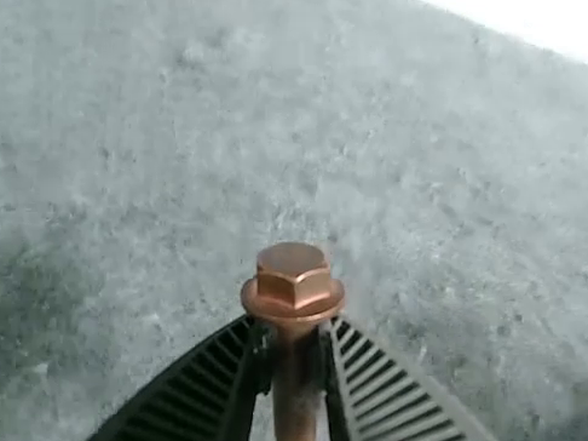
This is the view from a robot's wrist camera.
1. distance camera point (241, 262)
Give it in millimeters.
272 mm
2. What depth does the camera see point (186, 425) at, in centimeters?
9.1 cm
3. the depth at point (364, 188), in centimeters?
31.8 cm
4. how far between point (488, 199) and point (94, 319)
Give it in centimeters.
23.5 cm
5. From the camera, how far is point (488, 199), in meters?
0.336 m
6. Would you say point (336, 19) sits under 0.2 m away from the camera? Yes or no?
no
